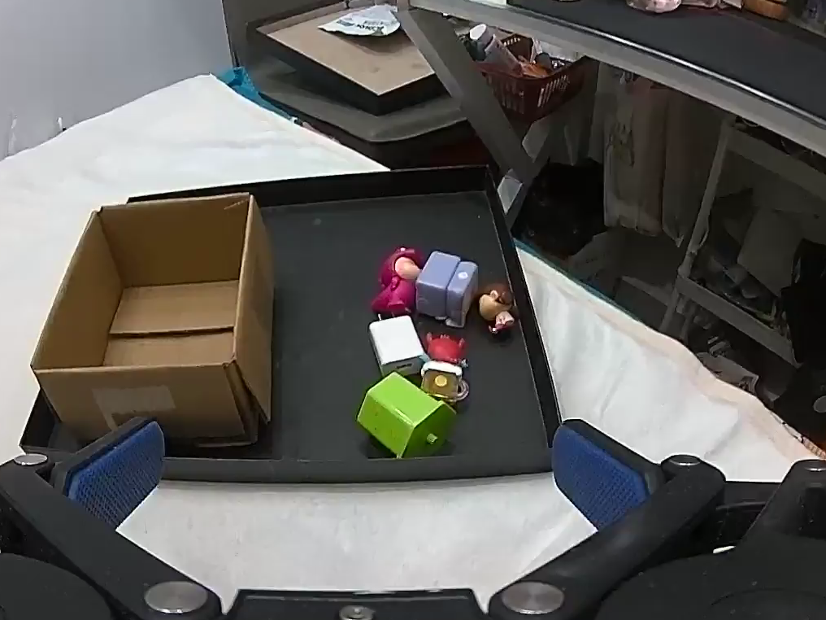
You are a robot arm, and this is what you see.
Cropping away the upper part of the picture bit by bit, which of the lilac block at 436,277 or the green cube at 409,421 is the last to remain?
the green cube

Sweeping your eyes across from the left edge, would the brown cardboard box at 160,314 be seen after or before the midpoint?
before

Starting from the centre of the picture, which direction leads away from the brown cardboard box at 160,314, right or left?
right

